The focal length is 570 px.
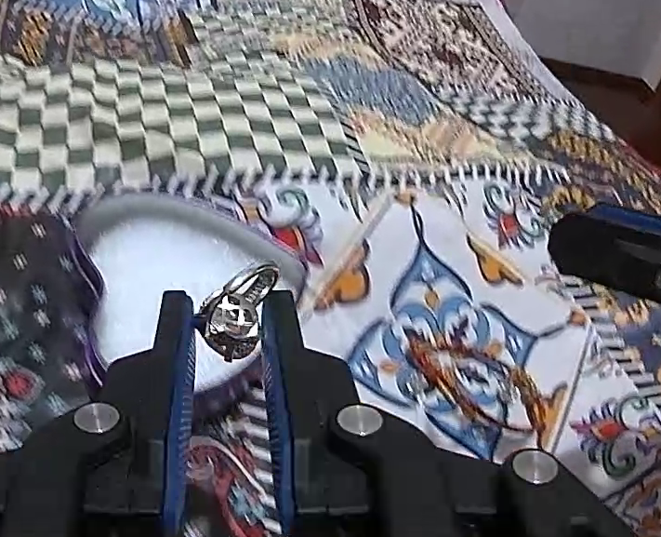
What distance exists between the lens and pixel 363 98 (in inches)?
15.04

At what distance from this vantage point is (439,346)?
0.921 ft

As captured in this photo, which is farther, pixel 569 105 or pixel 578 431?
pixel 569 105

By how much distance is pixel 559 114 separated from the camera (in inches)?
23.58

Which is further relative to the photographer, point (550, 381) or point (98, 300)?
point (550, 381)

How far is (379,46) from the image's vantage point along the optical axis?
61.2 cm

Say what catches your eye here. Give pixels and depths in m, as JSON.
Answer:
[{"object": "heart-shaped box", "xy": [153, 209], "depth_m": 0.245}, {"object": "stone", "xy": [239, 312], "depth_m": 0.129}, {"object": "patchwork bedspread", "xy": [462, 340], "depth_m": 0.289}]

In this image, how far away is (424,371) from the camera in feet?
0.89

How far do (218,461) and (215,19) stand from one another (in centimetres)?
44.7

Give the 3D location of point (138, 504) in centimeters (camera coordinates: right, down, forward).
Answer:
(-2.5, 3.4, 7.1)

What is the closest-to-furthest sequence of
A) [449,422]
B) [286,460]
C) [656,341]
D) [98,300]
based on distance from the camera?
[286,460], [98,300], [449,422], [656,341]

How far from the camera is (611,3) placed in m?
1.80

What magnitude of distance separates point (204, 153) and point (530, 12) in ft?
6.11

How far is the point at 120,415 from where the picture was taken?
81mm

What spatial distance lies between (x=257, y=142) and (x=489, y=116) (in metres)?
0.27

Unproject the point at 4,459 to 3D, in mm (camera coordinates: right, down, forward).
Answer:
(-46, 31, 72)

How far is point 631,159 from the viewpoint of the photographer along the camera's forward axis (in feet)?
1.36

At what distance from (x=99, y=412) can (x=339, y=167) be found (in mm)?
246
